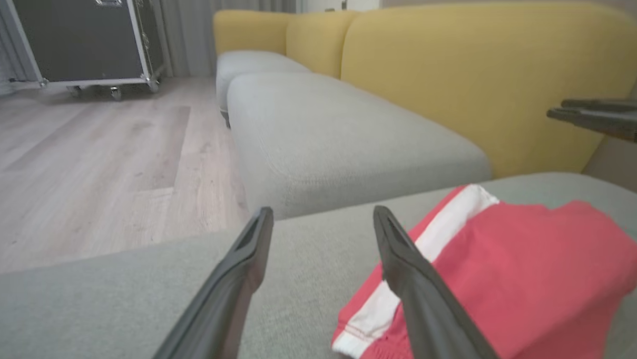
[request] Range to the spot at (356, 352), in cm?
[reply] Roughly 13.2cm.
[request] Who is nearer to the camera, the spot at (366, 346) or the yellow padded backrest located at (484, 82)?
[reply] The spot at (366, 346).
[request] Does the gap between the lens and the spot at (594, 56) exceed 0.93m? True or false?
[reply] False.
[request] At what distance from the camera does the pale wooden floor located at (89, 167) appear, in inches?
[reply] Roughly 42.7in.
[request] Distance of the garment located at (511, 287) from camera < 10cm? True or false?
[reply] False.
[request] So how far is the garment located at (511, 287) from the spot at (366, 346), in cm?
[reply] Roughly 11.4cm.
